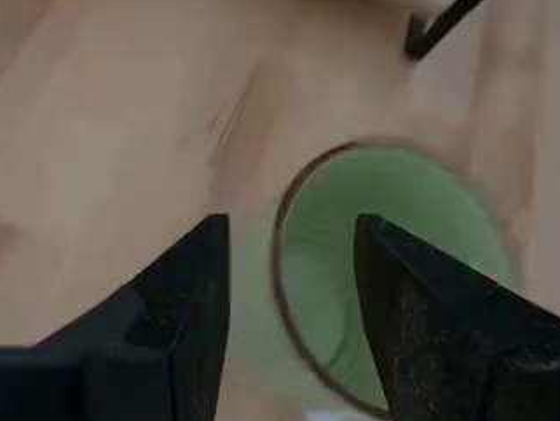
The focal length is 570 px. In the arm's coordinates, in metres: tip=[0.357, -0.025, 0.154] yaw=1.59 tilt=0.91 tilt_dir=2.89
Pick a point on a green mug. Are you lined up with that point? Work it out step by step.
Green mug: pixel (299, 339)
Going straight down, the gripper lands at: (156, 366)
Gap right in the image: about 0.022 m
Gap up in the image: about -0.006 m (measured in the arm's xy plane; from this camera angle, the point appears above the landing spot)
Image right, in the arm's axes = (cos(yaw), sin(yaw)) = (cos(1.59), sin(1.59)) = (-0.019, 1.000)
Image up, in the arm's axes = (-sin(yaw), cos(yaw)) = (-1.000, -0.019)
Move = gap right * image right + gap up * image up = 0.022 * (-0.019, 1.000) + (-0.006) * (-1.000, -0.019) = (0.006, 0.022) m
Goal = tip + move = (0.357, -0.025) + (0.006, 0.022) = (0.363, -0.003) m
Distance to move = sqrt(0.006^2 + 0.022^2) = 0.023 m
Lined up (within 0.02 m)? 0.023 >= 0.02, so no
